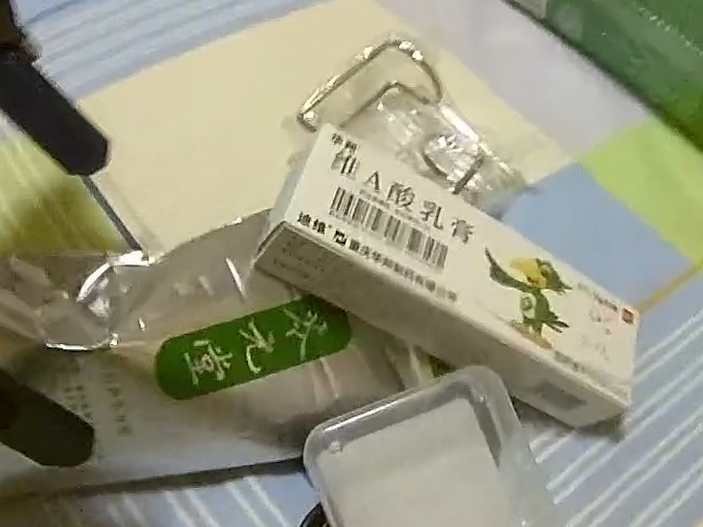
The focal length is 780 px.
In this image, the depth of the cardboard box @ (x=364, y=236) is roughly 19.1 cm.
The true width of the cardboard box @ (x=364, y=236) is 4.3 cm.
